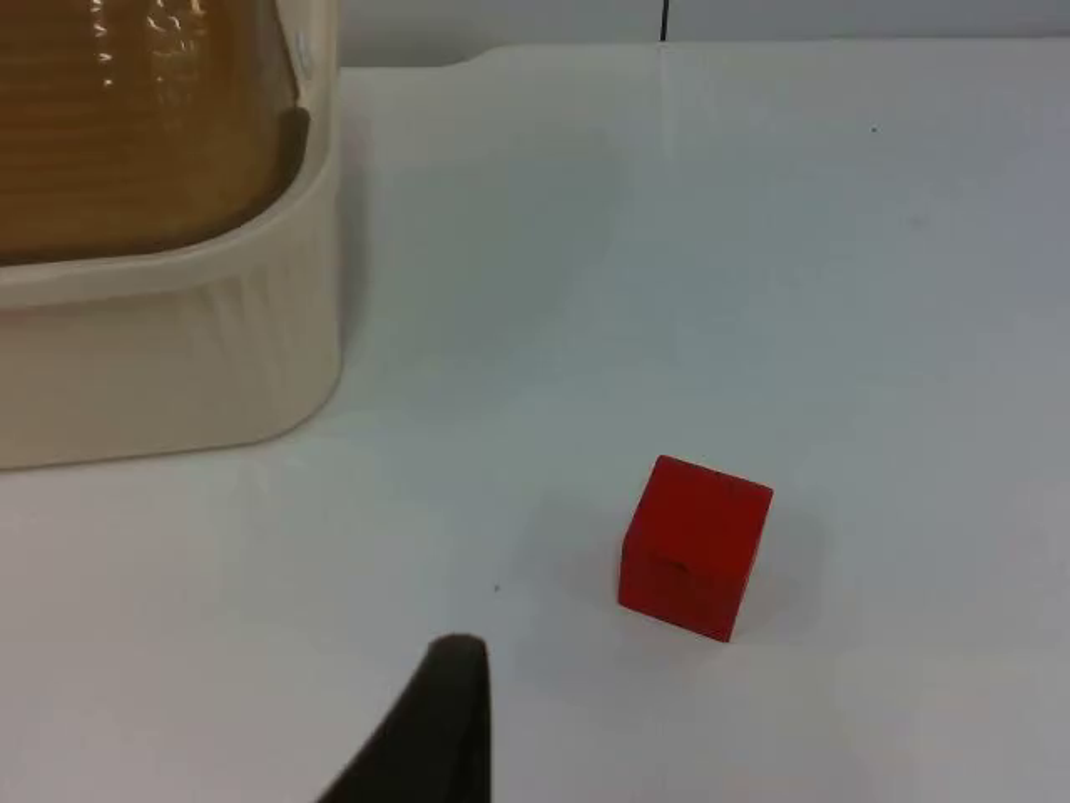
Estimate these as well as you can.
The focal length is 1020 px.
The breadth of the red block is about 5 centimetres.
